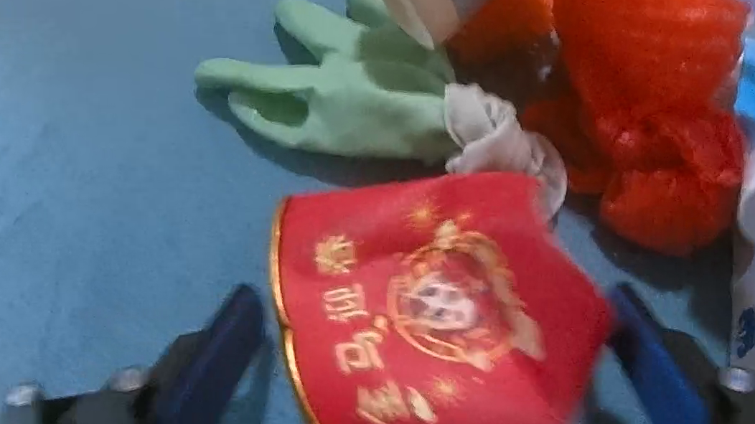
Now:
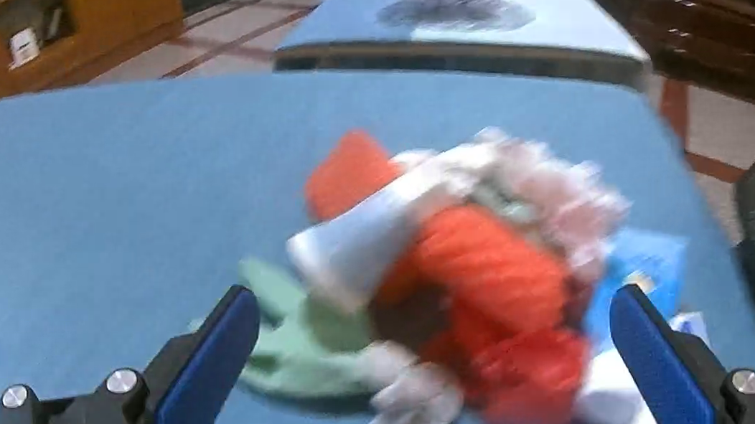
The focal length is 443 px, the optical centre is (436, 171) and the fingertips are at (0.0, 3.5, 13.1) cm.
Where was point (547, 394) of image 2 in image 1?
[700, 186]
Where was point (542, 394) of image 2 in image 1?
[692, 186]
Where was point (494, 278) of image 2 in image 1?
out of view
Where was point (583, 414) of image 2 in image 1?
[744, 225]
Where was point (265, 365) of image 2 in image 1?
[293, 105]
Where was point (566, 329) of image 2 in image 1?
[725, 104]
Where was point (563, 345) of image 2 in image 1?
[724, 120]
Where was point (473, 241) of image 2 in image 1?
out of view
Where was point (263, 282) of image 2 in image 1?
[304, 15]
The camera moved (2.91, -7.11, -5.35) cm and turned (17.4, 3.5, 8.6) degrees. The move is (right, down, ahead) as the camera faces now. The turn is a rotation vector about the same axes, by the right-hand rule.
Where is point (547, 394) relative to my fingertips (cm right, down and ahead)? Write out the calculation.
Match in image 1: (700, 186)
Lens distortion: too large to triangulate
Depth ≈ 17.5 cm
Right of the camera ≈ 5.0 cm
Down from the camera ≈ 10.0 cm
Offset = (right, down, depth) - fingertips = (5.0, 10.0, 17.5) - (0.0, 3.5, 13.1) = (5.0, 6.5, 4.4) cm
Would the fingertips close on that exact spot? no
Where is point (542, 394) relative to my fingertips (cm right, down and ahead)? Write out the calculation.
Match in image 1: (692, 186)
Lens distortion: too large to triangulate
Depth ≈ 17.6 cm
Right of the camera ≈ 4.7 cm
Down from the camera ≈ 10.0 cm
Offset = (right, down, depth) - fingertips = (4.7, 10.0, 17.6) - (0.0, 3.5, 13.1) = (4.7, 6.5, 4.5) cm
Would the fingertips close on that exact spot? no
